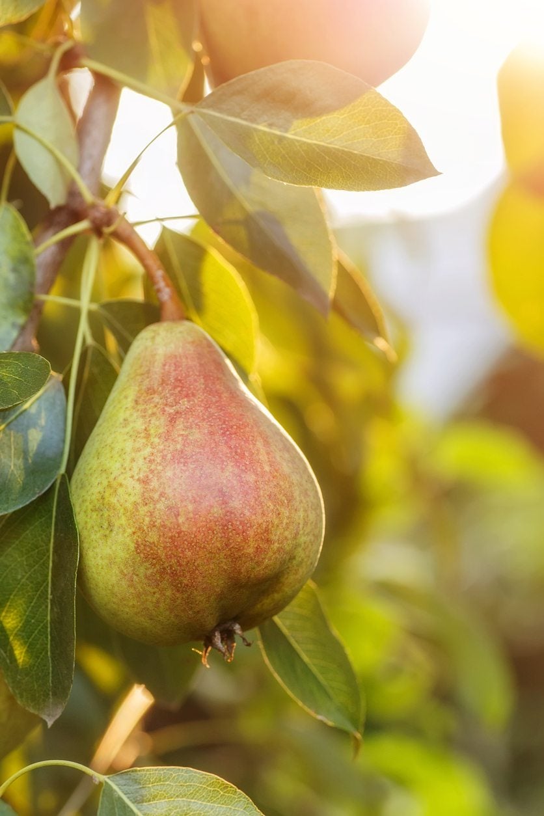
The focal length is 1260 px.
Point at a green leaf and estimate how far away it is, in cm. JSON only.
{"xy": [316, 128], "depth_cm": 34.1}
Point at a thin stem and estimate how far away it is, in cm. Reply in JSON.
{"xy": [80, 338], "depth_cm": 36.4}
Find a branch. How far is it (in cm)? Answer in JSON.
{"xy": [75, 205], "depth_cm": 38.9}
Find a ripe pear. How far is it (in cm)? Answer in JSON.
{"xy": [192, 500], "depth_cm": 31.9}
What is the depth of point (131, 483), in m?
0.324
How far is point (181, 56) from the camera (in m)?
0.401
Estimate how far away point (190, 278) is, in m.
0.421
